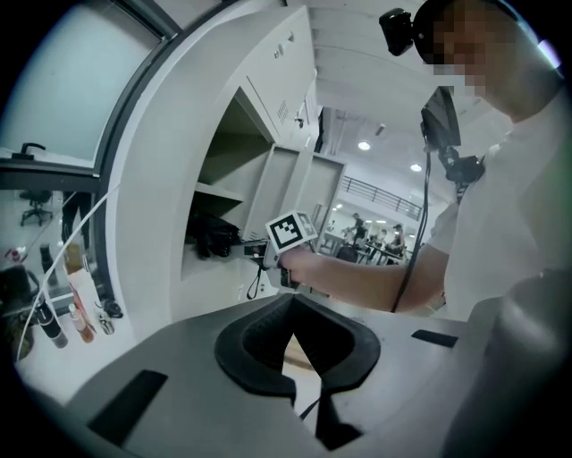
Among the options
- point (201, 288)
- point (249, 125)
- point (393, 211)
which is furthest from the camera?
point (393, 211)

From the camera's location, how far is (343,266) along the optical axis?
243 mm

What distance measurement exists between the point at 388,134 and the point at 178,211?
5.60 meters

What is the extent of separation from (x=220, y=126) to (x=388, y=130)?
16.957ft

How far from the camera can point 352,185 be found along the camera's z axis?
5.59 metres

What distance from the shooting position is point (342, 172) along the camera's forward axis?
0.39 meters

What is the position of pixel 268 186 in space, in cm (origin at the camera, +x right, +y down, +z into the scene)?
(-6.6, -14.2, 43.8)

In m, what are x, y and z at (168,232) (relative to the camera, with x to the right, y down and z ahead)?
(-0.203, 0.006, 0.185)

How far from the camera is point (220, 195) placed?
0.35 m

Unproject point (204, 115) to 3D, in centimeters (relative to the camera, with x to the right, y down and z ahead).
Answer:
(-13.7, -18.5, 16.0)

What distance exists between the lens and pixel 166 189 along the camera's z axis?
0.531 feet

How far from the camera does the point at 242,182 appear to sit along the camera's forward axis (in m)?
0.47

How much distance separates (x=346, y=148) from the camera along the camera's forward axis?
16.768ft

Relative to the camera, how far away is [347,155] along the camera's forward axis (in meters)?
5.35

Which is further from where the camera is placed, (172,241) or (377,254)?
(377,254)

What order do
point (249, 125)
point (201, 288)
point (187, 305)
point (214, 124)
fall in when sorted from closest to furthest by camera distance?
1. point (214, 124)
2. point (187, 305)
3. point (201, 288)
4. point (249, 125)

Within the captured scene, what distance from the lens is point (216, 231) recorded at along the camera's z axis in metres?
0.32

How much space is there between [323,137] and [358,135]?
1.48m

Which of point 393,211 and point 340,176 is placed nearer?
point 340,176

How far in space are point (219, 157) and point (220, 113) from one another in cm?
35.8

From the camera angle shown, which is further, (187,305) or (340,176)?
(340,176)

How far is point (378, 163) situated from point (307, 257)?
22.610 feet

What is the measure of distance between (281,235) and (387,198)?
22.504ft
